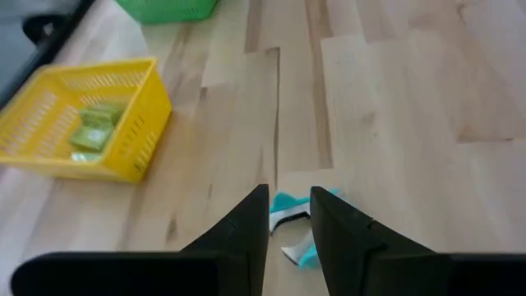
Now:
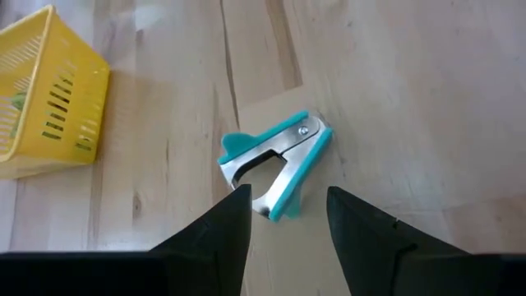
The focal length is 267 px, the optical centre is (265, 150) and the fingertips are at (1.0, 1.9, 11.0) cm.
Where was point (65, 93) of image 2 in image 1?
[141, 122]
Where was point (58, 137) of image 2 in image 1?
[126, 156]
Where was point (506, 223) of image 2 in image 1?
out of view
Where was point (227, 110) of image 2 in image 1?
[268, 171]
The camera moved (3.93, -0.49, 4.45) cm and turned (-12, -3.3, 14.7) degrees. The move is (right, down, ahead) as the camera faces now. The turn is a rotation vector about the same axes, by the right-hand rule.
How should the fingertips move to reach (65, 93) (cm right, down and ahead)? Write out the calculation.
Same point in image 1: (141, 122)
Lens distortion: small
With the camera's turn undone = (141, 122) rotated by (12, 3.3, -14.7) degrees = (145, 97)
Shift in x = 145 - 65 = 80 px
Pixels from centre = 145 - 265 = -120 px
Depth = (focal length * move right - pixels from centre * move ahead) / shift = (267 * 3.93 - (-120) * 4.45) / 80 = (1049.31 - (-534)) / 80 = 1583.31 / 80 = 19.8 cm
Right of the camera ≈ -15.0 cm
Down from the camera ≈ -4.3 cm
From the fingertips = (right, down, depth) - fingertips = (-15.0, -4.3, 19.8) - (1.0, 1.9, 11.0) = (-16.0, -6.2, 8.8) cm
Is that point where the fingertips would close? no
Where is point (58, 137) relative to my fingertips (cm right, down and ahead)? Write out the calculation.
Same point in image 1: (126, 156)
Lens distortion: small
With the camera's turn undone = (126, 156) rotated by (12, 3.3, -14.7) degrees = (143, 133)
Shift in x = 143 - 58 = 85 px
Pixels from centre = 143 - 265 = -122 px
Depth = (focal length * move right - pixels from centre * move ahead) / shift = (267 * 3.93 - (-122) * 4.45) / 85 = (1049.31 - (-542.9)) / 85 = 1592.21 / 85 = 18.7 cm
Right of the camera ≈ -14.7 cm
Down from the camera ≈ -0.9 cm
From the fingertips = (right, down, depth) - fingertips = (-14.7, -0.9, 18.7) - (1.0, 1.9, 11.0) = (-15.7, -2.8, 7.7) cm
Is that point where the fingertips would close? no
